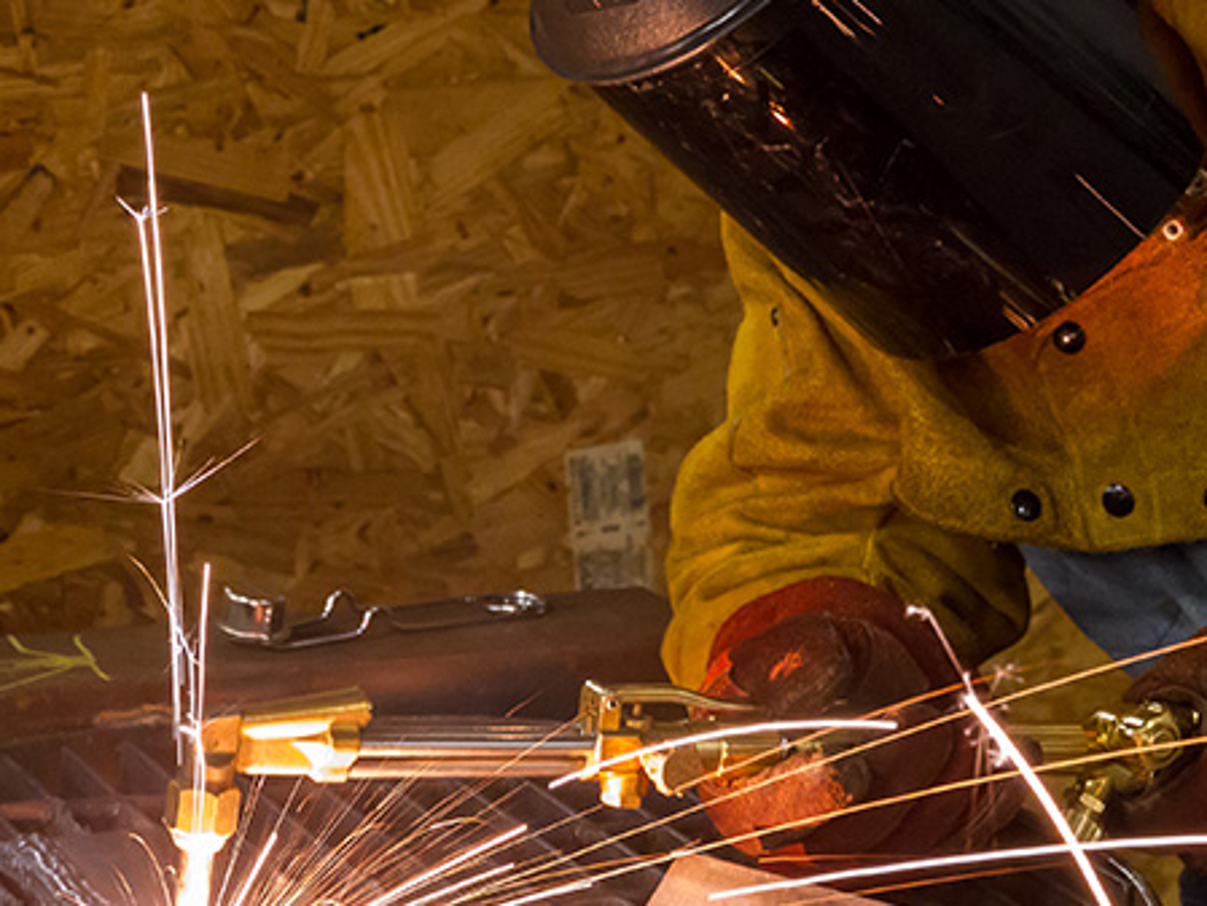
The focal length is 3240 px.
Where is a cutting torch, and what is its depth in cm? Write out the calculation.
Location: (611, 748)
Edge pixels: (200, 748), (1192, 732)
Apparent size = sqrt((1192 - 200)^2 + (748 - 732)^2) = 992 px
Actual size ≈ 39.9 cm
Distance = focal length * actual size / apparent size = 3240 * 39.9 / 992 = 130.3 cm
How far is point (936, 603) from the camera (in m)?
1.592
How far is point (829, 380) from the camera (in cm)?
156.8
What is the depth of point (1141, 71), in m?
1.352
